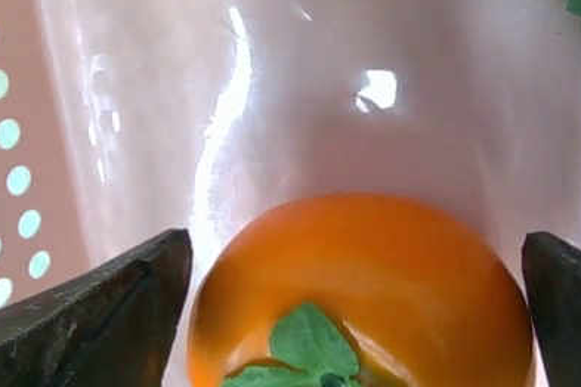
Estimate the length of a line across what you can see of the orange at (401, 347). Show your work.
Physical size ~ 8.1 cm
Opposite edges: (187, 347), (531, 347)
Apparent size = 531 - 187 = 344 px
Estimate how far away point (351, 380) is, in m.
0.117
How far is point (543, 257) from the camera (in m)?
0.130
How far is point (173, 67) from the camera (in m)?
0.172
